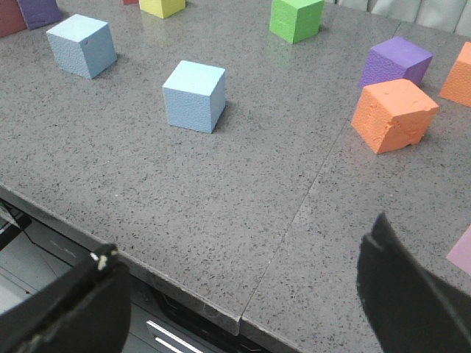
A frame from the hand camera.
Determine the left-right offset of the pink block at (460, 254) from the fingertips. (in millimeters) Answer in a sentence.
To be in line with the pink block at (460, 254), the fingertips should slide 205 millimeters right.
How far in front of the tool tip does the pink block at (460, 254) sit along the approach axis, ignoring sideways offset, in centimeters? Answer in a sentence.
Only counting the approach direction, the pink block at (460, 254) is forward of the fingertip plane by 19.1 centimeters.
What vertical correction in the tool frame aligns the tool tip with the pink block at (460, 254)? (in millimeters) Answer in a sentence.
For the arm to point straight at the pink block at (460, 254), its up/down shift in gripper coordinates is 122 millimeters down.
